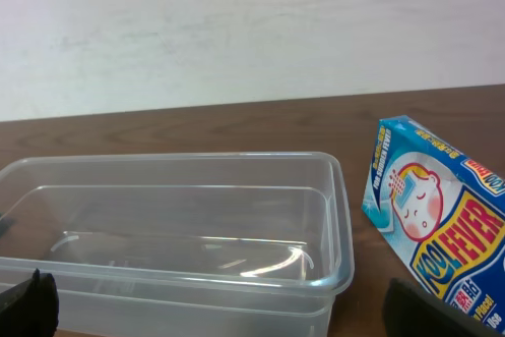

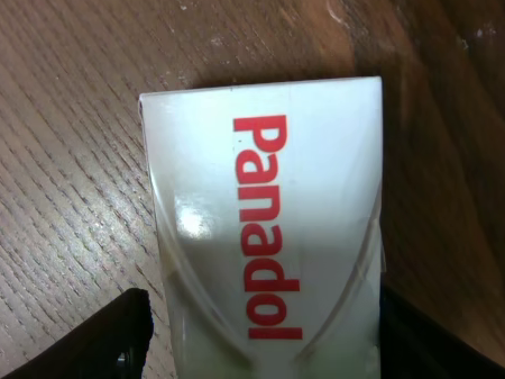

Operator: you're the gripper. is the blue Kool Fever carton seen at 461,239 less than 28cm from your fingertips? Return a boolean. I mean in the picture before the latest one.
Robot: True
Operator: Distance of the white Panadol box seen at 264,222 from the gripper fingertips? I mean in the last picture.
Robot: 3.2cm
